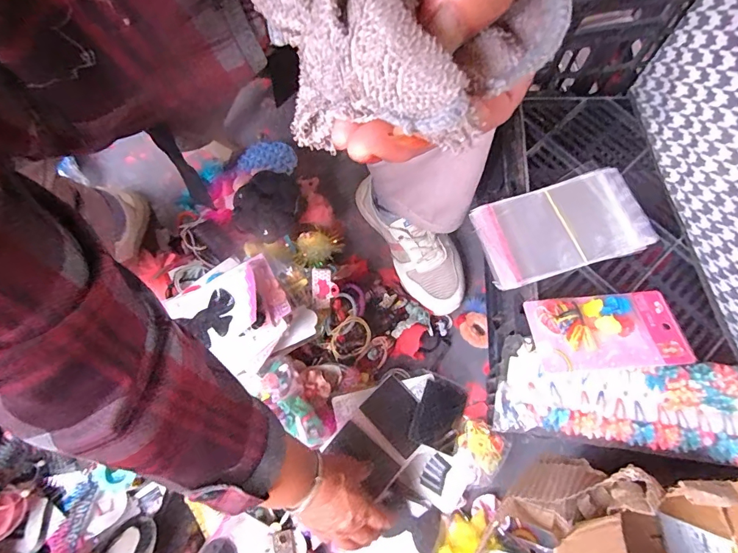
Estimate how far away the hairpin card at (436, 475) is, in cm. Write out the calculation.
Endpoints: (405, 460), (463, 500)
Real size ≈ 9.0 cm
Apparent size = √((463 - 405)² + (500 - 460)²) = 70 px
Focal length ≈ 430 px
Depth = focal length · real size / apparent size = 430 · 9.0 / 70 = 55.3 cm
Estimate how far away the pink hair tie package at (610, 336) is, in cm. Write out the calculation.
Endpoints: (531, 336), (680, 326)
Real size ≈ 13.8 cm
Apparent size = √((680 - 531)² + (336 - 326)²) = 149 px
Depth = focal length · real size / apparent size = 430 · 13.8 / 149 = 39.8 cm
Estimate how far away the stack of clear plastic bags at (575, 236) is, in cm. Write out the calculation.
Endpoints: (485, 255), (640, 206)
Real size ≈ 17.2 cm
Apparent size = √((640 - 485)² + (255 - 206)²) = 163 px
Depth = focal length · real size / apparent size = 430 · 17.2 / 163 = 45.4 cm
